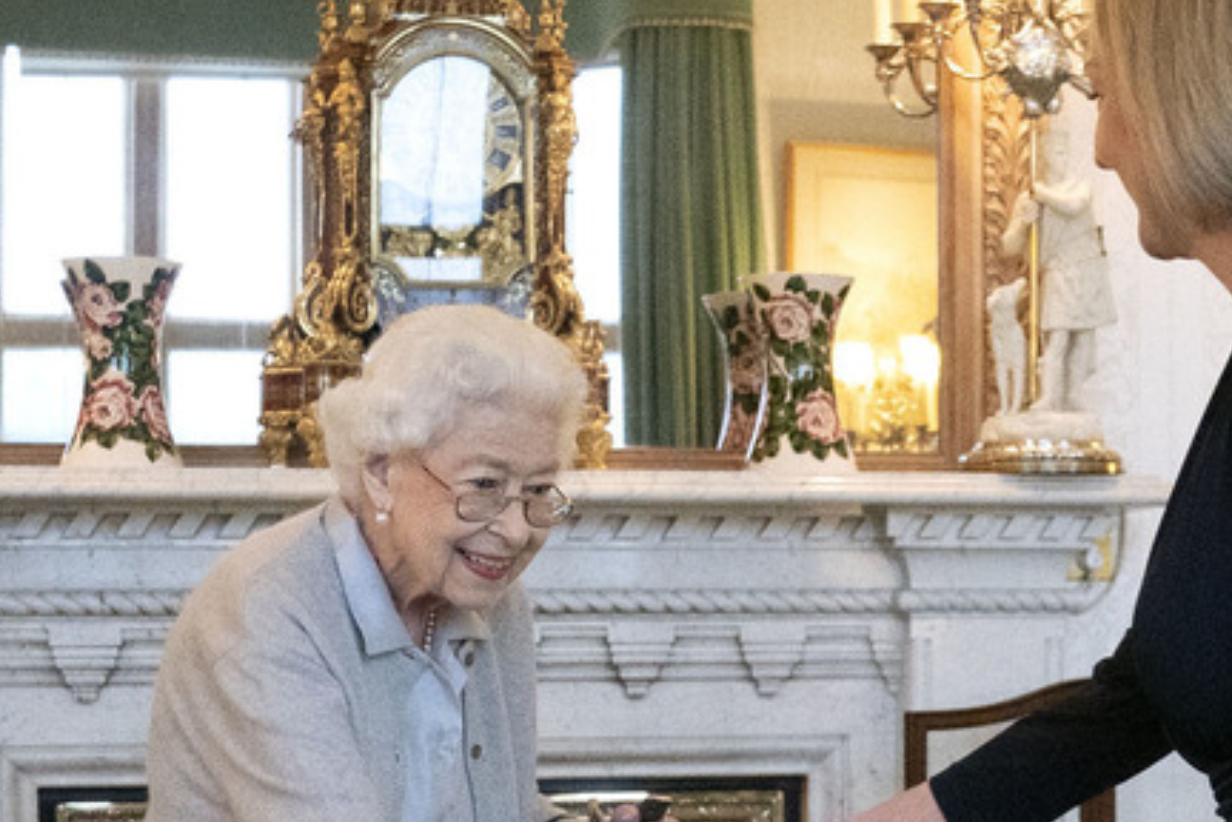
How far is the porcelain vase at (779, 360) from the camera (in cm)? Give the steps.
Edge pixels: (779, 272), (779, 468)
True size ≈ 33.0 cm
Size in pixels = 468 - 272 = 196 px
Focal length ≈ 2340 px
Depth = focal length × true size / size in pixels = 2340 × 33.0 / 196 = 394.0 cm
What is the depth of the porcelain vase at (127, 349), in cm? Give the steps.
Edge pixels: (120, 256), (120, 469)
True size ≈ 33.8 cm
Size in pixels = 469 - 256 = 213 px
Depth = focal length × true size / size in pixels = 2340 × 33.8 / 213 = 371.3 cm
